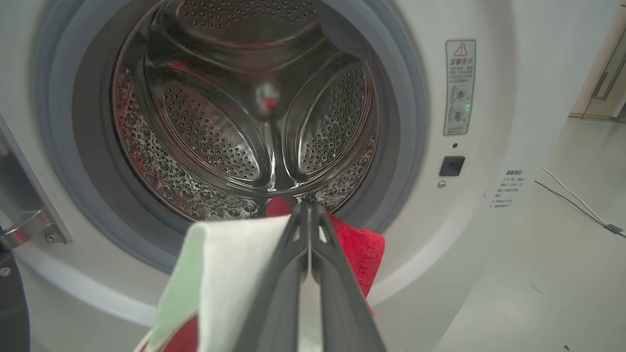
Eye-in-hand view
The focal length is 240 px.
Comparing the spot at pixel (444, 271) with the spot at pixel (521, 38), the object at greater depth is the spot at pixel (444, 271).
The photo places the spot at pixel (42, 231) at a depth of 224 millimetres.
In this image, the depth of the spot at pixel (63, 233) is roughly 229 millimetres.
